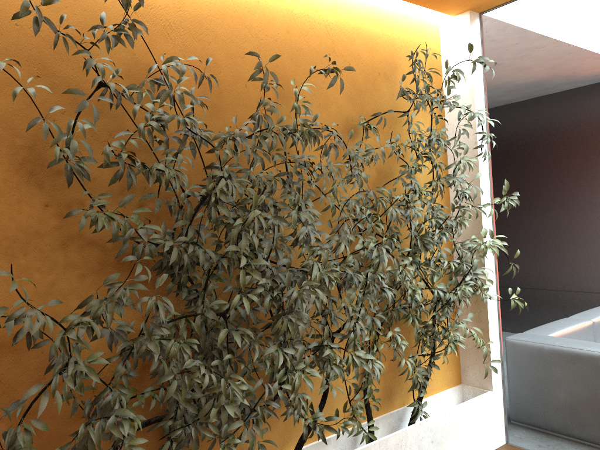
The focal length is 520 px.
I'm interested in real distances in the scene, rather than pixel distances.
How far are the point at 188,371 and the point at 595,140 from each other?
5.68 meters

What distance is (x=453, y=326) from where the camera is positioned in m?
3.24

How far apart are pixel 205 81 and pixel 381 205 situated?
1362 mm

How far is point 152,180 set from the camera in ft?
6.70

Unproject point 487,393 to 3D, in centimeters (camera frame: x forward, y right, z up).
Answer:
(351, 126, -114)

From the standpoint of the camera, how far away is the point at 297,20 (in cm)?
294

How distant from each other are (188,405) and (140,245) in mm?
755

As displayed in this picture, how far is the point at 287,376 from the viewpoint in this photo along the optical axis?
2.67 meters

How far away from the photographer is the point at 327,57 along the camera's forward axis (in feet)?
10.1

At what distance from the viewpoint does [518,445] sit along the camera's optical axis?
3584 mm

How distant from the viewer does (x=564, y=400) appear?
3600mm

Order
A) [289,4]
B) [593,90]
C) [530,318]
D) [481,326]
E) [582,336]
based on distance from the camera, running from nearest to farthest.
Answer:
[289,4], [481,326], [582,336], [593,90], [530,318]

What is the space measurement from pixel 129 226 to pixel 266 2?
1507 millimetres

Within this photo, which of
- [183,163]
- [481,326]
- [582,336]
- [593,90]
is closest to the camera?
[183,163]

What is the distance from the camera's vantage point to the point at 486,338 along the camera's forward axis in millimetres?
3561

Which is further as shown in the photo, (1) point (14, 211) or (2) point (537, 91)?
(2) point (537, 91)

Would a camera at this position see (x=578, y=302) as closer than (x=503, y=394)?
No

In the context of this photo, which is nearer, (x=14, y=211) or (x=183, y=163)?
(x=14, y=211)

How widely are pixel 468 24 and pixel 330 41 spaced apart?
1.10 m

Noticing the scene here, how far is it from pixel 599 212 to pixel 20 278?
5.97 m

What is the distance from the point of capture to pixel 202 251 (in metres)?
2.22

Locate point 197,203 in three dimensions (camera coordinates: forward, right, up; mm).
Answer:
(2523, -499, 107)

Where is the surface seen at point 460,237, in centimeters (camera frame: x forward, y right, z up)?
(368, 114, -9)
